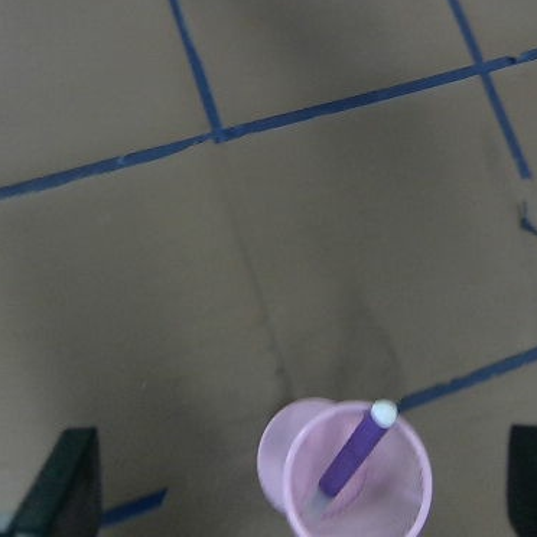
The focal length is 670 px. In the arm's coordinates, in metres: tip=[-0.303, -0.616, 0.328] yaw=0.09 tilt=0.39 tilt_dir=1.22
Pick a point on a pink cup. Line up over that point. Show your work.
Pink cup: at (384, 501)
Where the gripper would land: (193, 386)
Error right in the picture: about 0.122 m
Error up in the picture: about -0.072 m
Picture right, in the arm's axes = (cos(yaw), sin(yaw)) = (cos(0.09), sin(0.09)) = (0.996, 0.090)
Picture up, in the arm's axes = (-sin(yaw), cos(yaw)) = (-0.090, 0.996)
Move = error right * picture right + error up * picture up = 0.122 * (0.996, 0.090) + (-0.072) * (-0.090, 0.996) = (0.128, -0.061) m
New position = tip + move = (-0.303, -0.616) + (0.128, -0.061) = (-0.175, -0.677) m
Distance to move = sqrt(0.128^2 + (-0.061)^2) = 0.142 m
Already lined up (within 0.02 m)? 0.142 >= 0.02, so no
